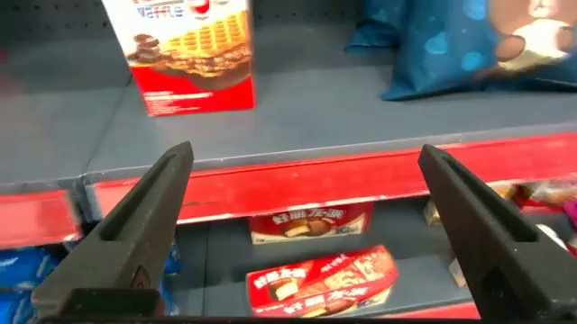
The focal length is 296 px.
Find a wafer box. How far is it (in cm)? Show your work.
Location: (193, 54)
Endpoints: (126, 58), (253, 54)
Span in pixels = √((253 - 126)² + (58 - 54)²) = 127 px
Real span ≈ 10.7 cm
Distance = focal length × real span / span in pixels = 296 × 10.7 / 127 = 24.9 cm
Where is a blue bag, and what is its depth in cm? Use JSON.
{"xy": [460, 45], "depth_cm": 24.7}
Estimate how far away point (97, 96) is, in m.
0.31
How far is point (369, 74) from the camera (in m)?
0.34
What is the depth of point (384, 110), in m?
0.28
